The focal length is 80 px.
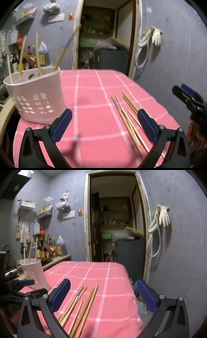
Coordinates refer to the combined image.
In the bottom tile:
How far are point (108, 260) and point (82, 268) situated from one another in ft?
4.743

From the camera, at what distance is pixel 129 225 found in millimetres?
1945

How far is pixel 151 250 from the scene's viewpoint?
0.790 m

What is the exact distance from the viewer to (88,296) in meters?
0.244

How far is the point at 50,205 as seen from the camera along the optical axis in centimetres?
78.5

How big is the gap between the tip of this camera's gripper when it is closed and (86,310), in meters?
0.138

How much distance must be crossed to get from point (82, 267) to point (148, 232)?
680 mm

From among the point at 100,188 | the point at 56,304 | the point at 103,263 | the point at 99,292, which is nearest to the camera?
the point at 56,304

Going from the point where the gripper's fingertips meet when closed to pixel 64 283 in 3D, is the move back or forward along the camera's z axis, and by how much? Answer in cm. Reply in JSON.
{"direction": "back", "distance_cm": 3.6}

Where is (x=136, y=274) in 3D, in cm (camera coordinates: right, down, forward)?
(59.6, 31.1, 126.8)

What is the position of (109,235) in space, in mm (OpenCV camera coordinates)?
(179, -535, 1976)

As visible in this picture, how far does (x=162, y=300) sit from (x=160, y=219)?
0.705 m

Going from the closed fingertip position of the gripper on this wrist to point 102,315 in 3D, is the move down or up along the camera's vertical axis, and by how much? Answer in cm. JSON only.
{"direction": "down", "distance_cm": 11.7}

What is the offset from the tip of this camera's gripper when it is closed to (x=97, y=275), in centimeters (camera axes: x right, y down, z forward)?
(-2.7, 5.9, 25.7)

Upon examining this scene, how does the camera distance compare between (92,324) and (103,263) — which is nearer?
(92,324)

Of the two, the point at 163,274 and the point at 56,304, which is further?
the point at 163,274

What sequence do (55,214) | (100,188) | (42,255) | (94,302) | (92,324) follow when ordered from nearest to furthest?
(92,324) < (94,302) < (42,255) < (55,214) < (100,188)

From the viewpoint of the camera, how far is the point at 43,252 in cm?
77.3

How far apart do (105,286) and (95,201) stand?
5.887 feet

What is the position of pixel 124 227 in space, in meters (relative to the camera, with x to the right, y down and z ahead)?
(0.608, -0.789, 2.016)

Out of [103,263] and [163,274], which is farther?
[163,274]

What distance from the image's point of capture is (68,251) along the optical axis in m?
0.943

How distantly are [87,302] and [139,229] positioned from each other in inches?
68.60

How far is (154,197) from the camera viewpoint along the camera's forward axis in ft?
1.981

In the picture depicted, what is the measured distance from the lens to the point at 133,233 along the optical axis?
119.5cm

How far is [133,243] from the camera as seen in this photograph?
118.3cm

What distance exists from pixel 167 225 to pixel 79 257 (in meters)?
0.995
